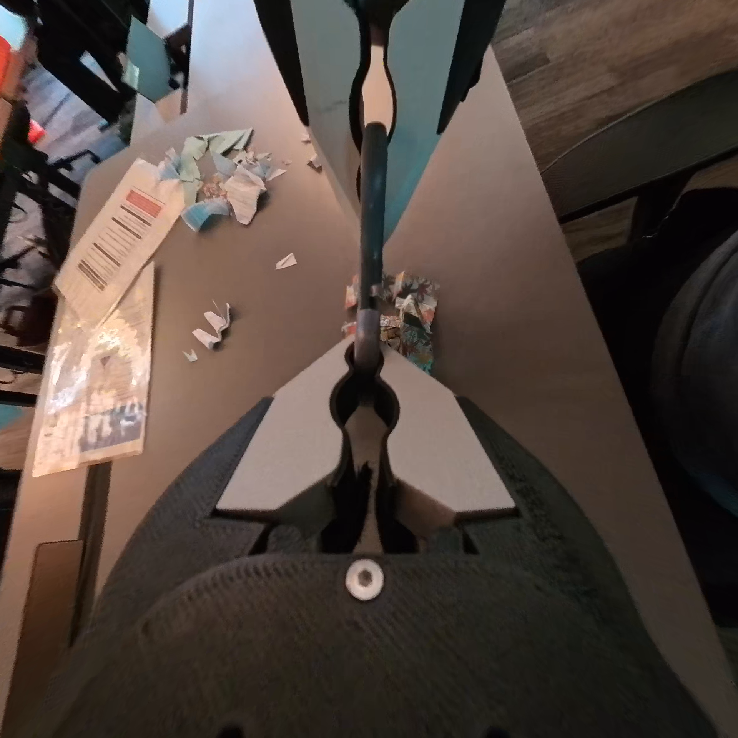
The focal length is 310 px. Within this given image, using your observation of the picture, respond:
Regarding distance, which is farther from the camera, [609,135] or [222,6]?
[222,6]

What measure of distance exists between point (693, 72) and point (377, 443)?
1.789 m

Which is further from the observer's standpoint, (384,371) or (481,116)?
(481,116)

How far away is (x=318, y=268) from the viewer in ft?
1.215

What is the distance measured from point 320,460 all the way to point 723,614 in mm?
582

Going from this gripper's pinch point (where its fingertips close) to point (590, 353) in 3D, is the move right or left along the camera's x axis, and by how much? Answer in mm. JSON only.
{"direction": "right", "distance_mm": 180}

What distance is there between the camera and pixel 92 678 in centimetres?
4.3

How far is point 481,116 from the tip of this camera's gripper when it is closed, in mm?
354

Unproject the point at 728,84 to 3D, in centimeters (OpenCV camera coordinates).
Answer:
(37.4, -29.6, 32.2)

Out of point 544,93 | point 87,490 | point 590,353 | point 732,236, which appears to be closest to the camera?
point 590,353

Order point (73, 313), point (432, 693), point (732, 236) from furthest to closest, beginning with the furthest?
point (73, 313) > point (732, 236) > point (432, 693)

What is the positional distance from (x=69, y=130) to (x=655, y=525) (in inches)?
180.89

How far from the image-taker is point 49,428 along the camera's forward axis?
467mm

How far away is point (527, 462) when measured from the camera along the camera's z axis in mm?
75

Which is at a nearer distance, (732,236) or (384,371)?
(384,371)

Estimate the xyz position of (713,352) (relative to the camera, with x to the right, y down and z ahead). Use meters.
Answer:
(0.292, -0.014, 0.262)

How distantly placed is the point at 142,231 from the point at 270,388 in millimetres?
402

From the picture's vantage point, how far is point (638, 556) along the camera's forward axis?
0.692 feet

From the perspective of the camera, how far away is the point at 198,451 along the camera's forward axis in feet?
1.188

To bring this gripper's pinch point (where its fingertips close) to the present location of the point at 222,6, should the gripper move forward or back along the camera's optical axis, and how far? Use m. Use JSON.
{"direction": "forward", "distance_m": 0.625}

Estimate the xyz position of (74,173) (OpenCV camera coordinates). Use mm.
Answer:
(-2465, -1635, 2590)

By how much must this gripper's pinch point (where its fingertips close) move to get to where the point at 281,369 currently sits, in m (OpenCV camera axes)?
(-0.100, 0.016, 0.200)

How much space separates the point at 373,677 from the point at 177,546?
1.61 inches

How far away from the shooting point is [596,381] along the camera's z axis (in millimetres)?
246

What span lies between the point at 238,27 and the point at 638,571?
1.172m

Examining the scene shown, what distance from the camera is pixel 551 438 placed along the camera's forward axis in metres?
0.246

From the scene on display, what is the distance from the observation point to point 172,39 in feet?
2.781
